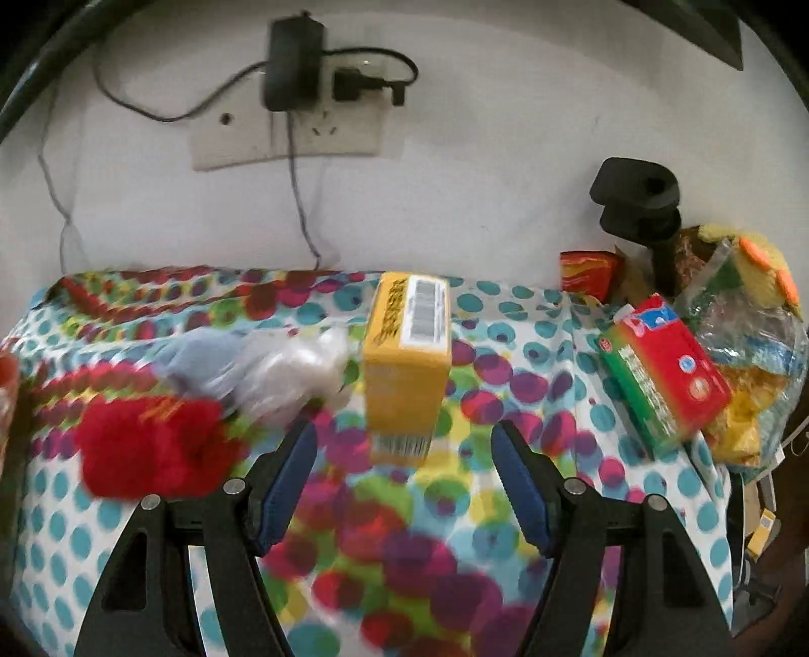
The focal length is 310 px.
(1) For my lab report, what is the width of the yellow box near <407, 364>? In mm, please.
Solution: Looks like 30 mm.
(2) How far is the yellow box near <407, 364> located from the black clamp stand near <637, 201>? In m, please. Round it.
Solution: My estimate is 0.22 m.
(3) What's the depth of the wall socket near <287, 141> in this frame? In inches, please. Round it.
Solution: About 8 in from the camera.
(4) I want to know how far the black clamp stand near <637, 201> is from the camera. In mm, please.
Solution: Somewhere near 167 mm.
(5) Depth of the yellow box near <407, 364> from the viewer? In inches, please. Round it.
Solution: 4 in, roughly.
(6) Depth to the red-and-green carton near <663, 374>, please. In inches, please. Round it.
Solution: It's about 6 in away.
